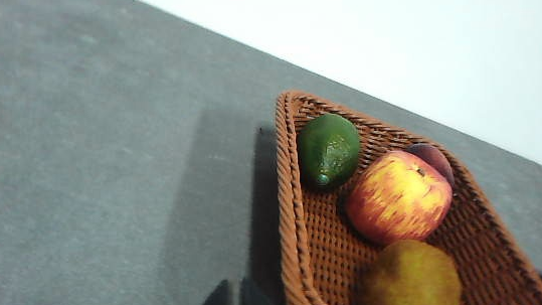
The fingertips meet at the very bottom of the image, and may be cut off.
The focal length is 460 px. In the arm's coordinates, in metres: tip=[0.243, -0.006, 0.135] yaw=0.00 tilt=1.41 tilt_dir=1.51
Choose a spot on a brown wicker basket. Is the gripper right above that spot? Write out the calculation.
Brown wicker basket: at (295, 244)
Going straight down, the gripper lands: below the image
Gap right in the image ≈ 0.051 m
Gap up in the image ≈ 0.103 m
Image right, in the arm's axes = (cos(yaw), sin(yaw)) = (cos(0.00), sin(0.00)) = (1.000, 0.000)
Image up, in the arm's axes = (-sin(yaw), cos(yaw)) = (0.000, 1.000)
Move = gap right × image right + gap up × image up = 0.051 × (1.000, 0.000) + 0.103 × (0.000, 1.000) = (0.051, 0.103) m
Goal = tip + move = (0.243, -0.006) + (0.051, 0.103) = (0.294, 0.097) m
Distance to move = √(0.051² + 0.103²) = 0.115 m
Lined up (within 0.02 m)? 0.115 ≥ 0.02, so no
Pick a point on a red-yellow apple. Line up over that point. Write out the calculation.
Red-yellow apple: at (399, 197)
Going straight down, the gripper lands: below the image
Gap right in the image ≈ 0.140 m
Gap up in the image ≈ 0.187 m
Image right, in the arm's axes = (cos(yaw), sin(yaw)) = (cos(0.00), sin(0.00)) = (1.000, 0.000)
Image up, in the arm's axes = (-sin(yaw), cos(yaw)) = (0.000, 1.000)
Move = gap right × image right + gap up × image up = 0.140 × (1.000, 0.000) + 0.187 × (0.000, 1.000) = (0.140, 0.187) m
Goal = tip + move = (0.243, -0.006) + (0.140, 0.187) = (0.383, 0.181) m
Distance to move = √(0.140² + 0.187²) = 0.234 m
Lined up already (within 0.02 m)? 0.234 ≥ 0.02, so no
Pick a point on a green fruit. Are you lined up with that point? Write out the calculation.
Green fruit: at (329, 149)
Going straight down, the gripper lands: below the image
Gap right in the image ≈ 0.097 m
Gap up in the image ≈ 0.242 m
Image right, in the arm's axes = (cos(yaw), sin(yaw)) = (cos(0.00), sin(0.00)) = (1.000, 0.000)
Image up, in the arm's axes = (-sin(yaw), cos(yaw)) = (0.000, 1.000)
Move = gap right × image right + gap up × image up = 0.097 × (1.000, 0.000) + 0.242 × (0.000, 1.000) = (0.097, 0.242) m
Goal = tip + move = (0.243, -0.006) + (0.097, 0.242) = (0.340, 0.236) m
Distance to move = √(0.097² + 0.242²) = 0.261 m
Lined up (within 0.02 m)? 0.261 ≥ 0.02, so no
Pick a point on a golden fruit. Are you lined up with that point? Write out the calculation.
Golden fruit: at (409, 293)
Going straight down, the gripper lands: below the image
Gap right in the image ≈ 0.126 m
Gap up in the image ≈ 0.102 m
Image right, in the arm's axes = (cos(yaw), sin(yaw)) = (cos(0.00), sin(0.00)) = (1.000, 0.000)
Image up, in the arm's axes = (-sin(yaw), cos(yaw)) = (0.000, 1.000)
Move = gap right × image right + gap up × image up = 0.126 × (1.000, 0.000) + 0.102 × (0.000, 1.000) = (0.126, 0.102) m
Goal = tip + move = (0.243, -0.006) + (0.126, 0.102) = (0.369, 0.096) m
Distance to move = √(0.126² + 0.102²) = 0.162 m
Lined up (within 0.02 m)? 0.162 ≥ 0.02, so no
